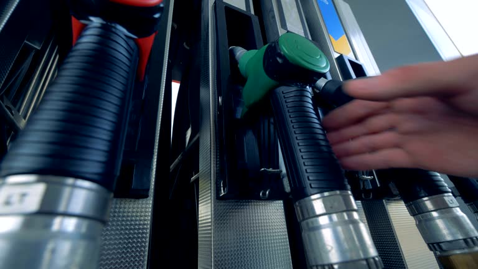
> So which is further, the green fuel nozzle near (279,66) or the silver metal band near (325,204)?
the green fuel nozzle
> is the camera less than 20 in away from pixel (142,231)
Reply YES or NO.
YES
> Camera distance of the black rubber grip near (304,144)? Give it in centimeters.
26.3 cm
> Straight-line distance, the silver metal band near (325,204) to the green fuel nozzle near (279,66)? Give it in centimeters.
14.9 cm
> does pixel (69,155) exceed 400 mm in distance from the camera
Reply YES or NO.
NO
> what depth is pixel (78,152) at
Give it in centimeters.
17.0 cm
